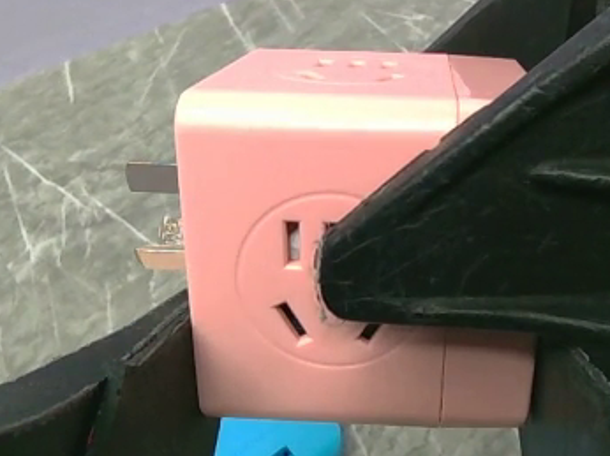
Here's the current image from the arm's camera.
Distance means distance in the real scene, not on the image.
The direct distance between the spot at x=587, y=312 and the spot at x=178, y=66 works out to 53 cm.
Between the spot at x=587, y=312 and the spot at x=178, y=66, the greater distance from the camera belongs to the spot at x=178, y=66.
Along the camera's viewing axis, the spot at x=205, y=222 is 11 cm out.
